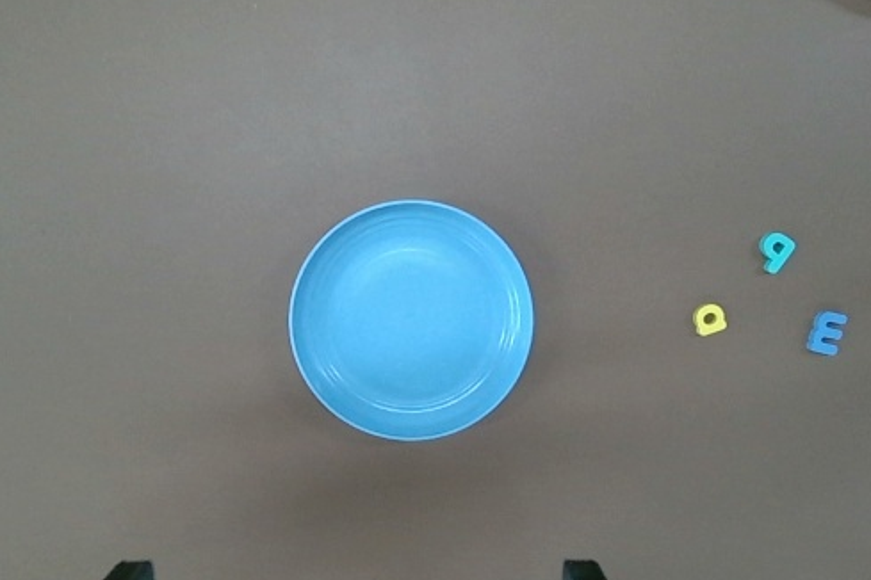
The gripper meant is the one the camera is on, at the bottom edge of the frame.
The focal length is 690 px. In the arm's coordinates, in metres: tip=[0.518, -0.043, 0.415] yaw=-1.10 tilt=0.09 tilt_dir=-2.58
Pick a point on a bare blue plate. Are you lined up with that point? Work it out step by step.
Bare blue plate: at (412, 321)
Going straight down, the gripper lands at: (387, 302)
Gap right in the picture: about 0.020 m
Gap up in the picture: about -0.016 m
Picture right, in the arm's axes = (cos(yaw), sin(yaw)) = (cos(-1.10), sin(-1.10)) = (0.454, -0.891)
Picture up, in the arm's axes = (-sin(yaw), cos(yaw)) = (0.891, 0.454)
Move = gap right * picture right + gap up * picture up = 0.020 * (0.454, -0.891) + (-0.016) * (0.891, 0.454) = (-0.005, -0.025) m
Target = tip + move = (0.518, -0.043) + (-0.005, -0.025) = (0.513, -0.068) m
Length of the move = sqrt((-0.005)^2 + (-0.025)^2) = 0.025 m
Lined up (within 0.02 m)? 0.025 >= 0.02, so no
